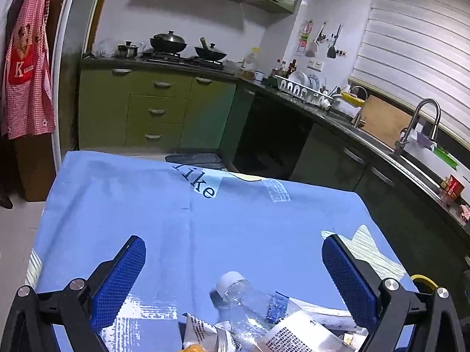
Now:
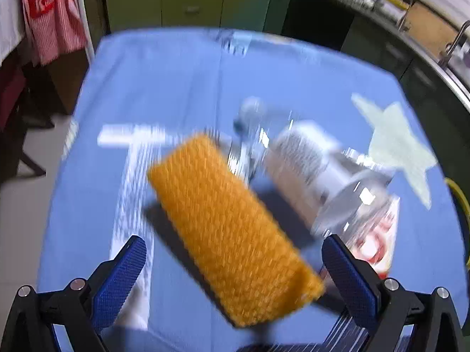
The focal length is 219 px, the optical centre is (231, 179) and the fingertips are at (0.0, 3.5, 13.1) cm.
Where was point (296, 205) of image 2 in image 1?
out of view
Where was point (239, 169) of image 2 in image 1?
out of view
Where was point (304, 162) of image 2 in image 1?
out of view
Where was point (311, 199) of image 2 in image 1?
out of view
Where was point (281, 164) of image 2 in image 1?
out of view
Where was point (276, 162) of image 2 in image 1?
out of view
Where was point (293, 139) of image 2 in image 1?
[284, 337]
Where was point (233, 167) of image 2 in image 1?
out of view
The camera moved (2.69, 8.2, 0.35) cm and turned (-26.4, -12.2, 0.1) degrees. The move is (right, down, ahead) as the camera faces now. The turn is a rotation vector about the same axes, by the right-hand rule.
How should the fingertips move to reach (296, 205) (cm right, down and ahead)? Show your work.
Same point in image 1: out of view, so can't triangulate
Depth ≈ 14.9 cm
Right of the camera ≈ 4.6 cm
Down from the camera ≈ 1.8 cm
Offset = (right, down, depth) − fingertips = (4.6, 1.8, 14.9) − (0.0, 3.5, 13.1) = (4.6, -1.7, 1.8) cm
Would closing now pinch that exact spot? no
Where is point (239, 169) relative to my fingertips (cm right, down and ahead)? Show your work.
Same point in image 1: out of view, so can't triangulate
Depth ≈ 18.7 cm
Right of the camera = (x − centre x) × depth / focal length = (239 − 231) × 18.7 / 219 = 0.7 cm
Down from the camera = (y − centre y) × depth / focal length = (169 − 179) × 18.7 / 219 = -0.9 cm
Offset = (right, down, depth) − fingertips = (0.7, -0.9, 18.7) − (0.0, 3.5, 13.1) = (0.7, -4.4, 5.6) cm
Would closing now pinch that exact spot? no
